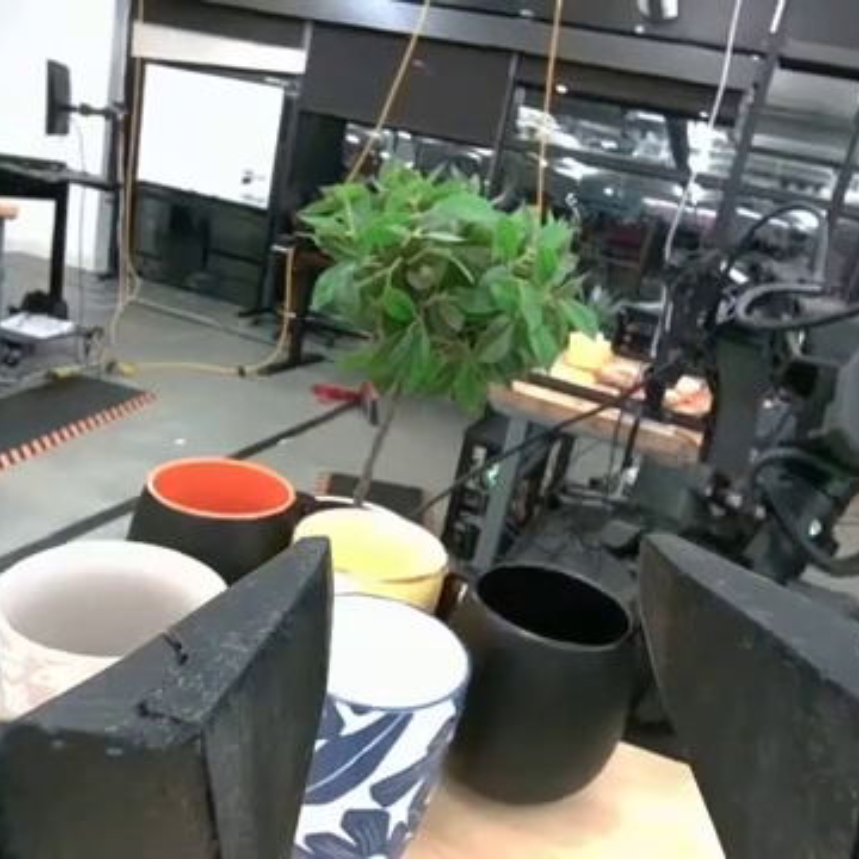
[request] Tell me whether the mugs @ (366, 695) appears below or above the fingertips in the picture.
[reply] The mugs @ (366, 695) appears below the fingertips in the picture.
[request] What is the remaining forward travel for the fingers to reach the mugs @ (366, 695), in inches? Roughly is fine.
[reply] That'd be 6 in.
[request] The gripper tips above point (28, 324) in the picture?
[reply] No.
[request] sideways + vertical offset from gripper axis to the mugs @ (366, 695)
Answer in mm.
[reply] Go 31 mm to the left and 143 mm down.
